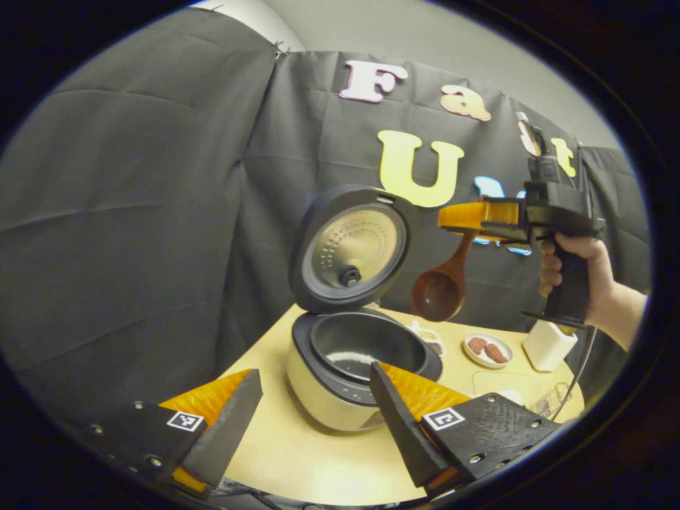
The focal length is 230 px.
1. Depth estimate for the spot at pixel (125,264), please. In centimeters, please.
42.7 centimeters, roughly.
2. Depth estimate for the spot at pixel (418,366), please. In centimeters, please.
32.6 centimeters, roughly.
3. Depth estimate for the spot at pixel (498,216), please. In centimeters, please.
18.5 centimeters, roughly.
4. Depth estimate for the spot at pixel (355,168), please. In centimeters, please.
82.2 centimeters, roughly.
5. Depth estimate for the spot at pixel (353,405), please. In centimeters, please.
23.7 centimeters, roughly.
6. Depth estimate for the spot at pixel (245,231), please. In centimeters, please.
89.4 centimeters, roughly.
